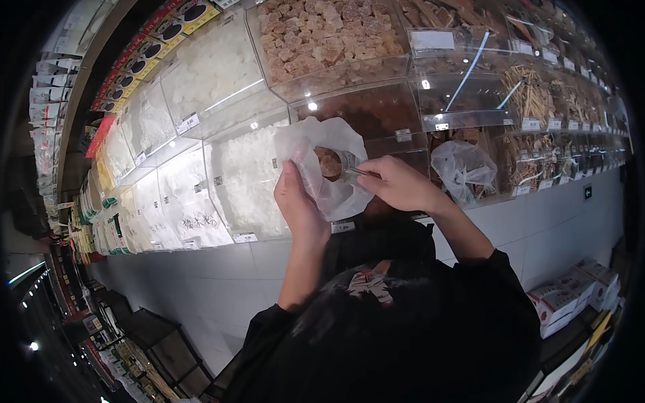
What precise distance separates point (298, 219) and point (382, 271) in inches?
7.28

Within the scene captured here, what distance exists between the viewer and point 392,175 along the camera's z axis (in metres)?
0.280

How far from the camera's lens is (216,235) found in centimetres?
71.9

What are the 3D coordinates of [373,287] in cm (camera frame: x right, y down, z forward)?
(8.2, 13.7, 30.7)

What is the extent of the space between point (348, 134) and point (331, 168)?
7.0 centimetres

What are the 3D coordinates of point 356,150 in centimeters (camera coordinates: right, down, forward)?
(5.9, -9.0, 35.8)

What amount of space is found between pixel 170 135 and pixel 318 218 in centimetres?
66.7

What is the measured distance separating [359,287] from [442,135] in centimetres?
58.1

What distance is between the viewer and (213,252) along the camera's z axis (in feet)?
6.109

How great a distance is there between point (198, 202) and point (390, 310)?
0.751 meters

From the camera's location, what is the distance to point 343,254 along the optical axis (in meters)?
0.484

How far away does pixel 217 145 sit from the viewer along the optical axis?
68.2 centimetres

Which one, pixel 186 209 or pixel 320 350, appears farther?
pixel 186 209

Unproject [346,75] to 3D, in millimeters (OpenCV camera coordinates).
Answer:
(61, -311, 446)

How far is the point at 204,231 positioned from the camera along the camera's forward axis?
723mm

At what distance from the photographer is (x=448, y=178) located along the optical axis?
0.515m

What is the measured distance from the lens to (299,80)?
43.7cm

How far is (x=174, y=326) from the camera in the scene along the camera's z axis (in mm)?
2226

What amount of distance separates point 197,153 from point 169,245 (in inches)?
20.10
